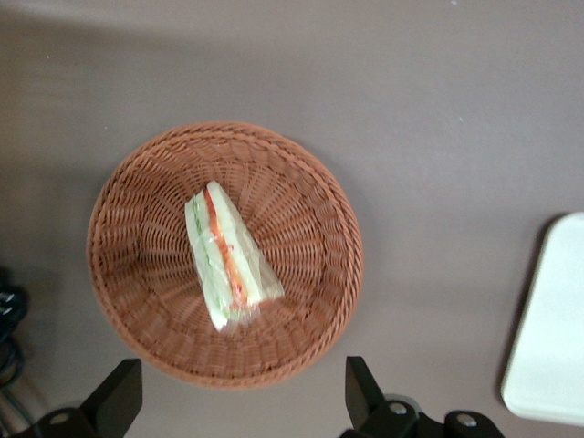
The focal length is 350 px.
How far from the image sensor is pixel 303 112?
0.396 meters

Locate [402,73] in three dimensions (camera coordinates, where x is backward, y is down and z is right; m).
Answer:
(-0.387, -0.165, 0.119)

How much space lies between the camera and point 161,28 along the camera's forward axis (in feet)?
1.254

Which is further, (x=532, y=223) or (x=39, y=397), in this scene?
(x=39, y=397)

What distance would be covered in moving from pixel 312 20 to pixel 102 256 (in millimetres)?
340

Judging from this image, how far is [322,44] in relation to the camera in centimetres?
38.3

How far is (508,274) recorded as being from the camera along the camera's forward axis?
16.76 inches

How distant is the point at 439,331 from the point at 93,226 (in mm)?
418

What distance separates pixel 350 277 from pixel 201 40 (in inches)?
11.91

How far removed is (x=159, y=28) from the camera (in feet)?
1.254

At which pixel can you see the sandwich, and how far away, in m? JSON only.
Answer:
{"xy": [229, 260], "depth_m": 0.322}

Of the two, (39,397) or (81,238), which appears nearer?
(81,238)

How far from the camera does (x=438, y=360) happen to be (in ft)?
1.470

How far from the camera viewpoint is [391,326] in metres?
0.441

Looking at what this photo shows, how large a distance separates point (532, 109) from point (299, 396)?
443 millimetres

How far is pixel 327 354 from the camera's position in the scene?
0.449 meters

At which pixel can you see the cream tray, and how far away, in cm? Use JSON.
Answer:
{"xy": [552, 329], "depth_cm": 43.5}

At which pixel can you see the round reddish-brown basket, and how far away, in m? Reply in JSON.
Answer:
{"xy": [138, 229], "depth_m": 0.409}

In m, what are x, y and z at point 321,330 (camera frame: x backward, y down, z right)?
(-0.391, 0.119, 0.030)
